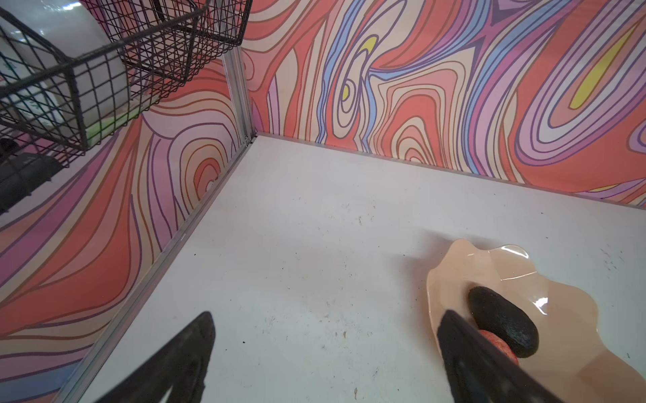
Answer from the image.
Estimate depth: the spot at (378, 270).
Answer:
Depth: 40 cm.
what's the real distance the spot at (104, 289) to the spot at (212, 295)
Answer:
Roughly 16 cm in a straight line.
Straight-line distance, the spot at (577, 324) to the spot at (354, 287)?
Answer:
32 cm
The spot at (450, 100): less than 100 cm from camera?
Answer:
Yes
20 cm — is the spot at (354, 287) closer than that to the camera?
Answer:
No
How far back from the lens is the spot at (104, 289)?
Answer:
The spot at (104, 289) sits about 34 cm away.
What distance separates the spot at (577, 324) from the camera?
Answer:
Approximately 32 cm.
